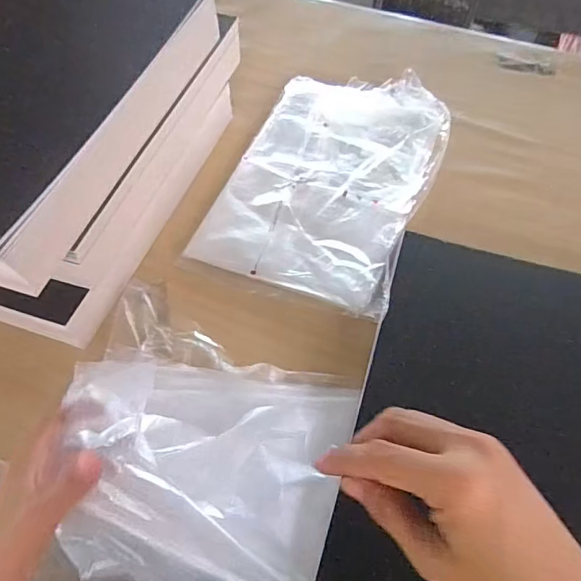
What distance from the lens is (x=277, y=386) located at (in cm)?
48.1

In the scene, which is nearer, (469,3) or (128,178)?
(128,178)

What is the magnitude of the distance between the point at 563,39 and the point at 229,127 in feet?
7.851

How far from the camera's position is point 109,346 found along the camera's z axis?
51.0 cm

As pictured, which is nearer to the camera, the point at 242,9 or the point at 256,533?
the point at 256,533

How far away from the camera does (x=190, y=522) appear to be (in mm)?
376

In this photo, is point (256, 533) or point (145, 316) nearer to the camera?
point (256, 533)

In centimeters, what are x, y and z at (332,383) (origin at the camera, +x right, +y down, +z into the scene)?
(4.0, 8.9, 48.3)

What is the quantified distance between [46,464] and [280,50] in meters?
0.718

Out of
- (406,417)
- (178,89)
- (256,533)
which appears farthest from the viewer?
(178,89)

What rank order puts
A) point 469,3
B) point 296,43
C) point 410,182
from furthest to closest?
point 469,3 → point 296,43 → point 410,182

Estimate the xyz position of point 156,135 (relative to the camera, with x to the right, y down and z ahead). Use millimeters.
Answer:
(-137, -158, 513)

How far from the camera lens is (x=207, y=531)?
14.87 inches

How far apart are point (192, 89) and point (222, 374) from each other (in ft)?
1.045

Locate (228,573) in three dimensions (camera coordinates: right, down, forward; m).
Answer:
(-0.046, 0.213, 0.380)

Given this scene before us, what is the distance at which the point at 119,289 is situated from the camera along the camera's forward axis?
528mm

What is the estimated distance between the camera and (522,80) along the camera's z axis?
0.765 m

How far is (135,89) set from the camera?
0.461m

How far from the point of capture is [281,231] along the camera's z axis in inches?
22.76

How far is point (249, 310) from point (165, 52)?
0.267 metres

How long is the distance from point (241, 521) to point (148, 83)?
15.66 inches

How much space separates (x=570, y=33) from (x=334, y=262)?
8.286 ft

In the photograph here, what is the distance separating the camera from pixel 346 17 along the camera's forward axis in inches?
31.92
